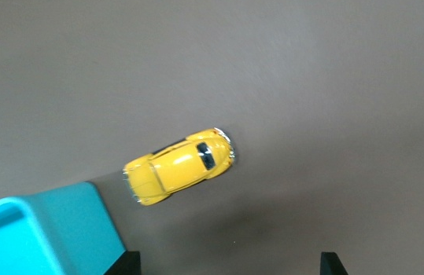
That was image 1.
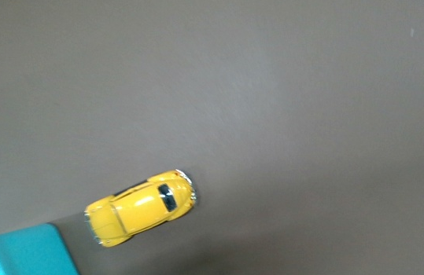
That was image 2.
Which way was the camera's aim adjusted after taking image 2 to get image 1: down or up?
down
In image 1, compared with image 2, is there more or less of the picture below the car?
more
